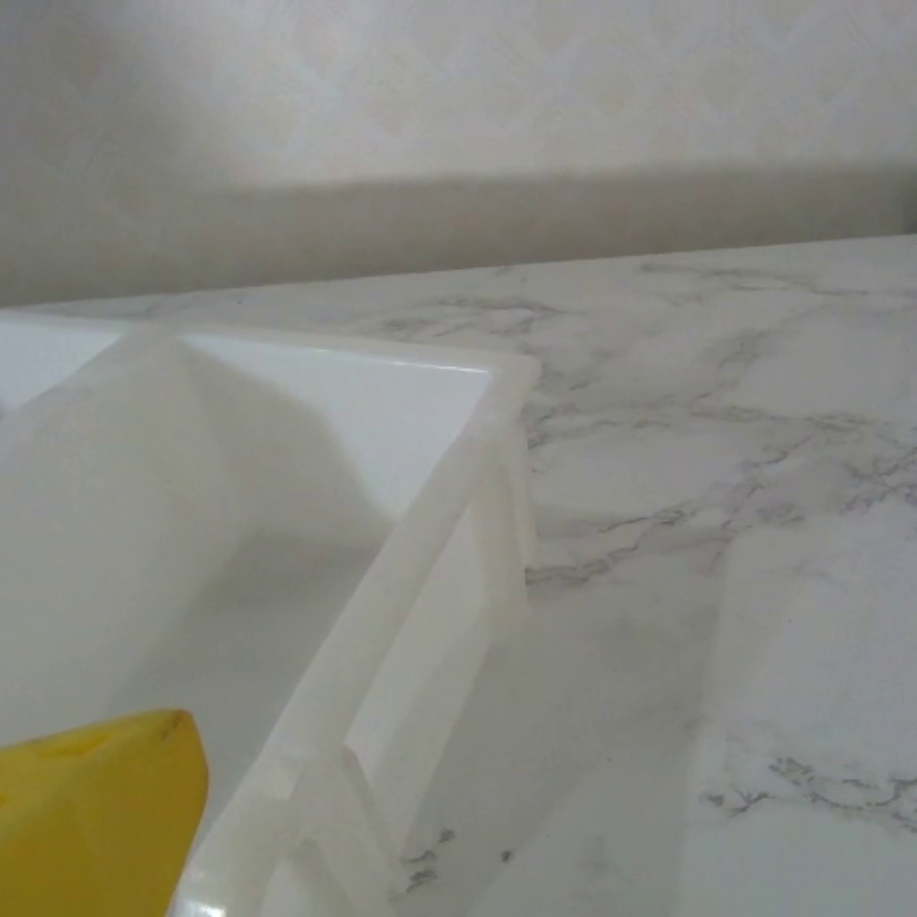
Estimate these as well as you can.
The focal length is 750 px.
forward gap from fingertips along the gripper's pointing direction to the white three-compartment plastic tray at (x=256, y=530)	159 millimetres
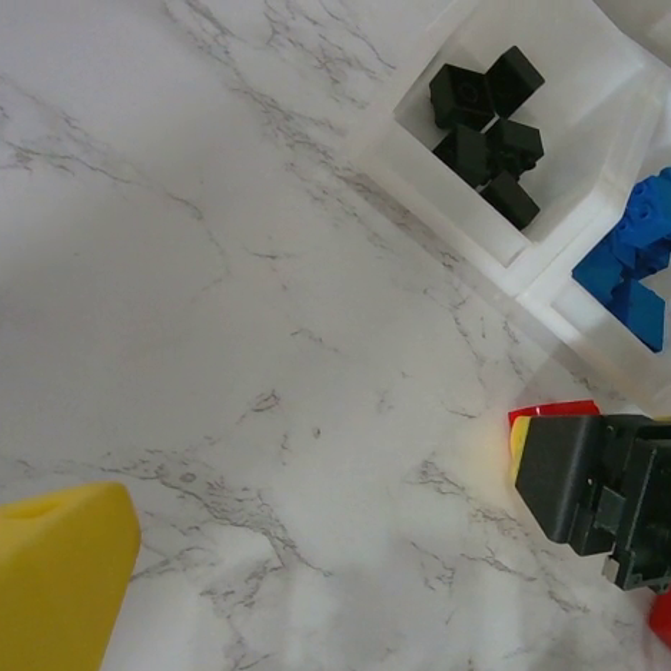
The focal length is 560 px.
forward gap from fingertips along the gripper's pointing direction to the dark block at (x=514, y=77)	327 millimetres
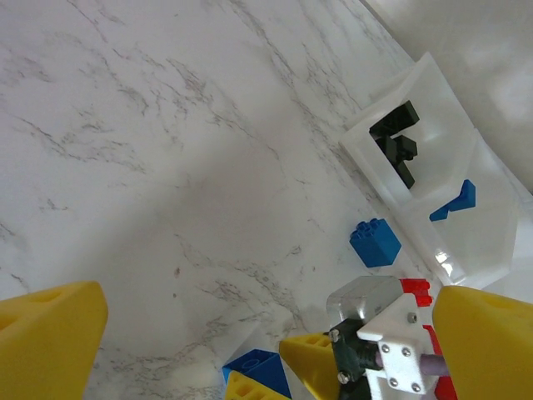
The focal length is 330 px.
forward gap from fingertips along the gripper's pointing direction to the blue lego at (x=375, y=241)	200 millimetres
